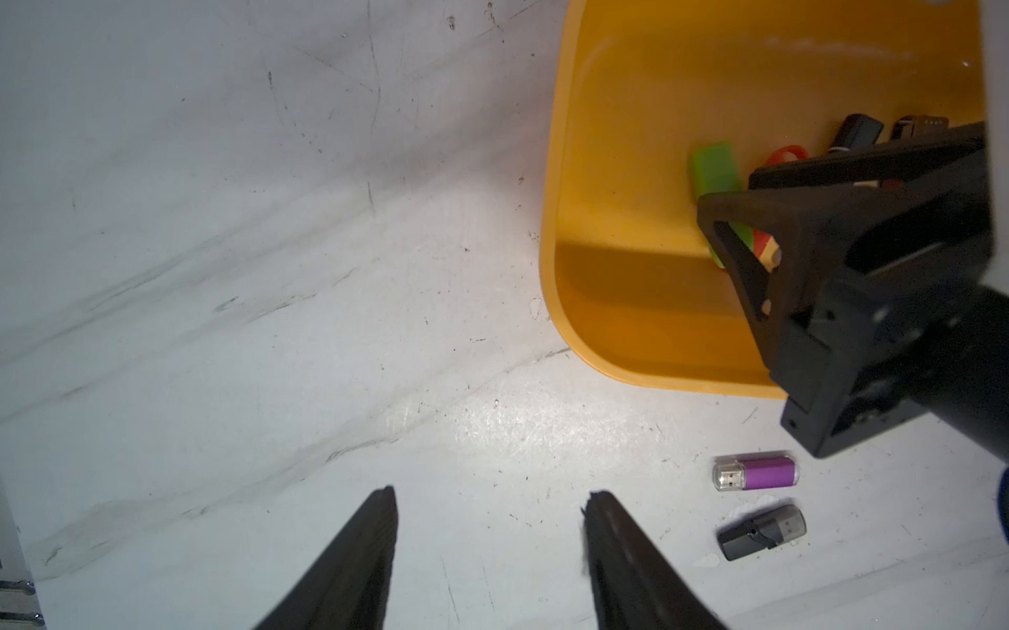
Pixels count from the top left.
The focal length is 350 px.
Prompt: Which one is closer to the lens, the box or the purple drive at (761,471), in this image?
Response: box

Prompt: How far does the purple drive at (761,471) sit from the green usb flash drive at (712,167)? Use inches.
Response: 7.0

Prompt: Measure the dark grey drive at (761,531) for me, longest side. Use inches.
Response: 2.2

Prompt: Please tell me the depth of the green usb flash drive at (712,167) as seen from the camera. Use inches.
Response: 7.0

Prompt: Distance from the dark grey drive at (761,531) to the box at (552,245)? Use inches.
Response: 9.4

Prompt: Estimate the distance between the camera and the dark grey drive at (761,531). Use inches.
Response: 9.0

